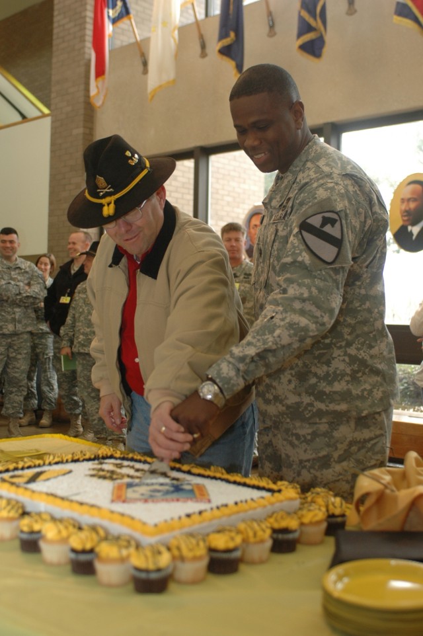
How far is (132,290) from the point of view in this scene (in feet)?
6.31

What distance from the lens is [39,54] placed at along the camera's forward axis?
11859 millimetres

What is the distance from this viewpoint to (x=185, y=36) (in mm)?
7832

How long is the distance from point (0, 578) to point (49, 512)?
0.57ft

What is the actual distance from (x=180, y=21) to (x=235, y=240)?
5110mm

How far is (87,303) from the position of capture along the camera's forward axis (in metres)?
5.99

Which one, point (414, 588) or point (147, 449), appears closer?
point (414, 588)

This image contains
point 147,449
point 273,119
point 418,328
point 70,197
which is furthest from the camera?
point 70,197

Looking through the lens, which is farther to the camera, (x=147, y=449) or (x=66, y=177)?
(x=66, y=177)

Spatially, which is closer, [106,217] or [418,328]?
[106,217]

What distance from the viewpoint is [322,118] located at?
6426 millimetres

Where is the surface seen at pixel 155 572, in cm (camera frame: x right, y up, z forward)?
(-8, -37, 98)

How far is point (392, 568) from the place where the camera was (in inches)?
38.8

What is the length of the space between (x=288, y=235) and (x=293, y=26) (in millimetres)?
5648

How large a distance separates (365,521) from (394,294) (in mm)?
5151

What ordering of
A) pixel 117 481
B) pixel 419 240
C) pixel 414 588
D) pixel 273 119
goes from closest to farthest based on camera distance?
pixel 414 588 → pixel 117 481 → pixel 273 119 → pixel 419 240

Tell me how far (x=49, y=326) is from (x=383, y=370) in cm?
539

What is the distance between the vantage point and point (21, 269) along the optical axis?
266 inches

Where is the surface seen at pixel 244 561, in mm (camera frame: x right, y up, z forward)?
(55, -406, 1128)

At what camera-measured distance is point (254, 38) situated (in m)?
7.02

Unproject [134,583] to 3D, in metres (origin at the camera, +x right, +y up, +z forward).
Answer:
(-0.11, -0.40, 1.01)

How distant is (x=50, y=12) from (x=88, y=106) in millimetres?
3842

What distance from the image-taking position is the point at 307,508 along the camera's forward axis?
1.27 metres
